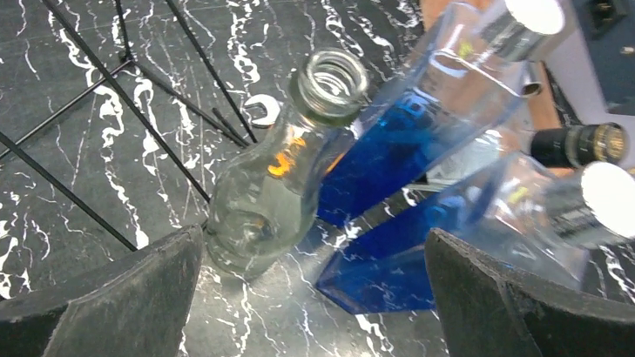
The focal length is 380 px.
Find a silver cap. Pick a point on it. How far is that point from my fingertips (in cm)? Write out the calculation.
Where the fingertips would meet: pixel (312, 236), depth ≈ 14.9 cm
Silver cap: pixel (597, 213), depth ≈ 14.8 cm
Ahead = object depth - fingertip depth = 14.8 - 14.9 = -0.1 cm
Right of the fingertips ≈ 11.4 cm
Down from the fingertips ≈ -0.9 cm
Straight-line distance = √(ahead² + right² + down²) = √((-0.1)² + 11.4² + (-0.9)²) = 11.4 cm
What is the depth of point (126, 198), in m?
0.390
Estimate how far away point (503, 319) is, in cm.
8.8
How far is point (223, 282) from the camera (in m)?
0.392
